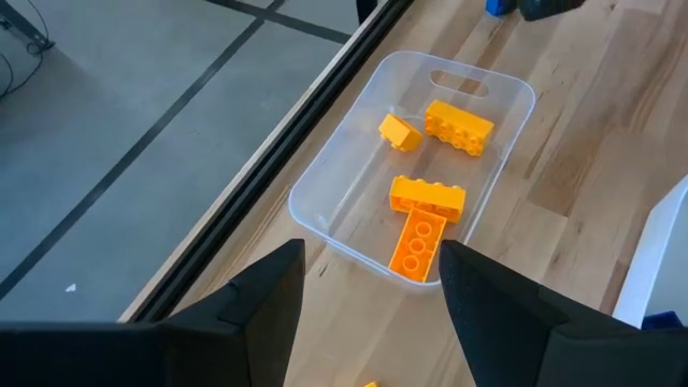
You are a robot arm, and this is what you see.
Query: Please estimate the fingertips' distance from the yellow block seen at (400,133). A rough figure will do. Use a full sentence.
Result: Distance from the claw tips to the yellow block seen at (400,133) is estimated at 0.25 m.
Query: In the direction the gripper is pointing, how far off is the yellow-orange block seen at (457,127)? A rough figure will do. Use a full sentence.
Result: Ignoring sideways offset, the yellow-orange block seen at (457,127) is ahead of the fingertips along the tool axis by 0.25 m.
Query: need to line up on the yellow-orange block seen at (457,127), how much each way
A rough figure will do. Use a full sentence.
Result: Pointing the fingers straight at the yellow-orange block seen at (457,127) calls for a shift of 0.10 m to the right and 0.00 m up.
